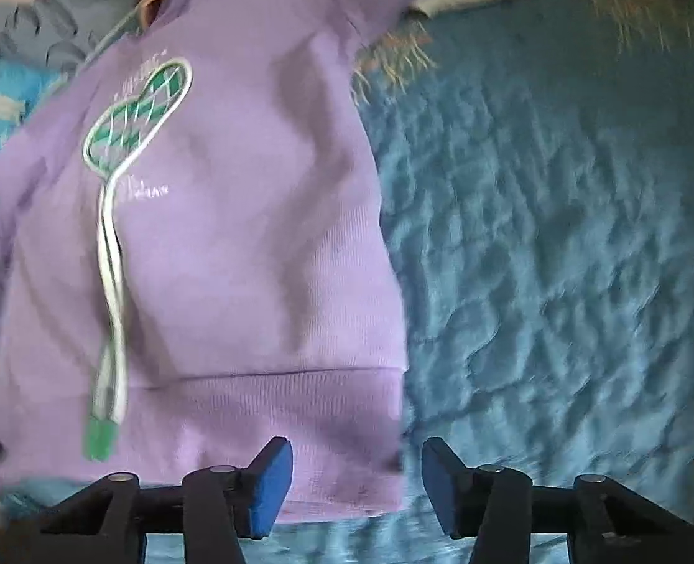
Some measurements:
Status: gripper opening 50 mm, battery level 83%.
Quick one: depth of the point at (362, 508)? 0.175 m
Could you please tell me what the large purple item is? A long-sleeved top
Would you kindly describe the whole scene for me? A purple top with a green and white design on its front is spread out on a blue-green quilted cover. Two black gripper fingers reach in from the bottom edge of the photo. Some pale, fringe-like strands can be seen near the top.
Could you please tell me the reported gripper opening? 50 mm
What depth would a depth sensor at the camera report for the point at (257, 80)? 0.316 m
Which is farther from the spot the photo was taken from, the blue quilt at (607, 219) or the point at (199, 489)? the blue quilt at (607, 219)
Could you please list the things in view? A purple top with a green and white racket-like design, a blue-green quilted cover, some pale fringe-like strands and two black gripper fingers are in view.
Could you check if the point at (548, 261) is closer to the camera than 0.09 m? nope
